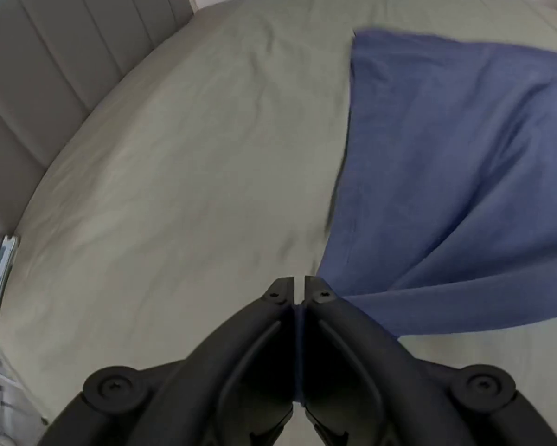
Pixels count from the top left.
Seen from the camera, the point at (x=379, y=367) lies at a depth of 6 centimeters.
Seen from the camera, the point at (x=290, y=130) lies at a depth of 26 centimeters.
Seen from the camera, the point at (x=294, y=9) lies at a depth of 48 centimeters.
Seen from the camera, the point at (x=426, y=129) lies at a depth of 21 centimeters.
Seen from the camera, the point at (x=506, y=94) lies at a depth of 20 centimeters.
Seen from the camera, the point at (x=84, y=103) lies at a depth of 44 centimeters.
Judging by eye, the point at (x=490, y=135) is 18 centimeters from the camera.
